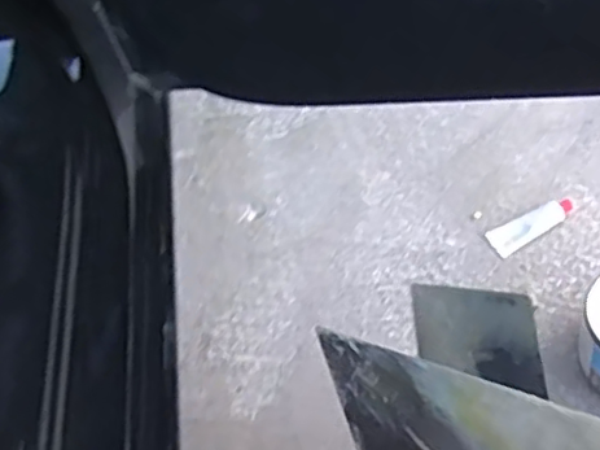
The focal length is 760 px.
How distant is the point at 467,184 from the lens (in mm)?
1090

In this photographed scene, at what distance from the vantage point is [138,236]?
0.698 m

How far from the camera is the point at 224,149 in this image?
123.7 cm

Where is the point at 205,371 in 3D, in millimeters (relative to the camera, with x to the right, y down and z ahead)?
(-115, 184, 985)

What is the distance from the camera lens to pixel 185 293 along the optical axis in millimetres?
1082

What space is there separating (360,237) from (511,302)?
714 millimetres

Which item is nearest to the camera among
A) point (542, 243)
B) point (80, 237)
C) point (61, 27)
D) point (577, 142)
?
point (80, 237)

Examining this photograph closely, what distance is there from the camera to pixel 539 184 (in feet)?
3.517

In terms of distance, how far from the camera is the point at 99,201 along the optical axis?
0.688m

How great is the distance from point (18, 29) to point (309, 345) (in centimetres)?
48.6

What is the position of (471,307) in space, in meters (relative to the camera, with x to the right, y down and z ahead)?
(0.084, 0.041, 0.365)

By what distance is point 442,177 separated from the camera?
3.632ft

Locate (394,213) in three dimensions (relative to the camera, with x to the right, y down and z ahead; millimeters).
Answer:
(137, -17, 1083)

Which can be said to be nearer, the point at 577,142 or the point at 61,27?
the point at 61,27

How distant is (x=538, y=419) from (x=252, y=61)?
37.0cm

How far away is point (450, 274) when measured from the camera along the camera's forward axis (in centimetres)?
99.1

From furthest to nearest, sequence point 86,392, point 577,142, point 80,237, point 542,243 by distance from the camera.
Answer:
point 577,142
point 542,243
point 80,237
point 86,392

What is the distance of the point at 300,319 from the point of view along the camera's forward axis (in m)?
0.988

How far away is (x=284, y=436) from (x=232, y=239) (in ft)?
1.082

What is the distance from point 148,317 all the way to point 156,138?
0.761 ft

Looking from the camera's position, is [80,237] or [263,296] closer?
[80,237]

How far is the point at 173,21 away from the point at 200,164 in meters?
0.701

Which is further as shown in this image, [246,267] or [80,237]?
[246,267]
